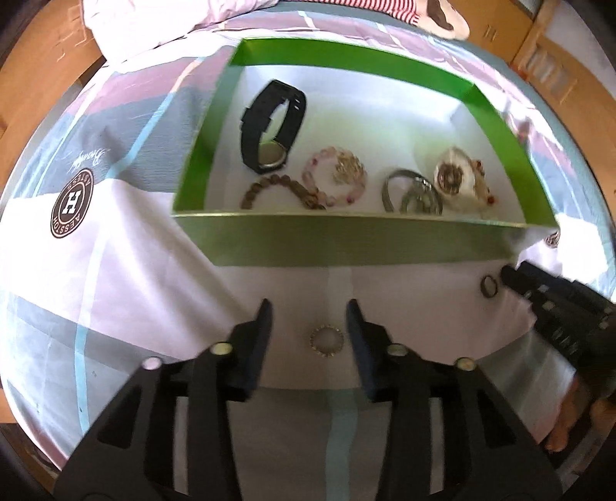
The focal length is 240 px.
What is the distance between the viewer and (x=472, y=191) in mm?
161

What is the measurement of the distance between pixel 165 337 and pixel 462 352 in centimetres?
21.7

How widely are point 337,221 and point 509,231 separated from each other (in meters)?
0.118

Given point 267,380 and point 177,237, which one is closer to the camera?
point 267,380

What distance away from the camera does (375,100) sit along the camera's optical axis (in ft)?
0.767

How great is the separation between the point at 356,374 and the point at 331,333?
3.3cm

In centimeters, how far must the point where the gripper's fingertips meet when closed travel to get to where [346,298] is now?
3.4

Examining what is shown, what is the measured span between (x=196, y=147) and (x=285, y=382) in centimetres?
14.2

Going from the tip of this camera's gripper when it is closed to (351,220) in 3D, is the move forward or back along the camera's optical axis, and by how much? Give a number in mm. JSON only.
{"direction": "back", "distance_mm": 35}

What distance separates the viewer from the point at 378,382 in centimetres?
6.6

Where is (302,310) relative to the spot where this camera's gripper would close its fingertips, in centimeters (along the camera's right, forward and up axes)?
(-0.3, 1.6, -0.6)

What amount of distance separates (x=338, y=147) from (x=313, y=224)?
5.19 inches

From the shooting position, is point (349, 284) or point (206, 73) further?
point (206, 73)

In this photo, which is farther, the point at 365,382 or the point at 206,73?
the point at 206,73

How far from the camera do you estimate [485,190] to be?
0.179m

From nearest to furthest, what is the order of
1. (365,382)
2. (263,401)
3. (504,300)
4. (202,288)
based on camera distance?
(365,382), (263,401), (202,288), (504,300)

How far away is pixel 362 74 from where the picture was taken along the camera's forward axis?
203mm

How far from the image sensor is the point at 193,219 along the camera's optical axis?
0.292 ft

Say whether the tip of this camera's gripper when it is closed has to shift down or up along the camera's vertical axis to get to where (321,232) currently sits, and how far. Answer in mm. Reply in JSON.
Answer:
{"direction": "up", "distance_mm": 41}

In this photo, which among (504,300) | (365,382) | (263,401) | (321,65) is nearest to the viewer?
(365,382)

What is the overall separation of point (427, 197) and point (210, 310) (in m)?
0.194

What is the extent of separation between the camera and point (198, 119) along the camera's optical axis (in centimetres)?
20.1

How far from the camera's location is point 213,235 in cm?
10.4

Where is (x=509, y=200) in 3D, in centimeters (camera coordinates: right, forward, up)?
(20.7, 17.3, 4.5)

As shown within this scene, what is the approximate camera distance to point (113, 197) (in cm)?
15.0

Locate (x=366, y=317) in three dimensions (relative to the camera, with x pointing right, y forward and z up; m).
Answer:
(0.039, 0.149, -0.048)

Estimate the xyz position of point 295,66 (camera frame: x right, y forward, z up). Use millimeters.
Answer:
(-13, 195, 184)
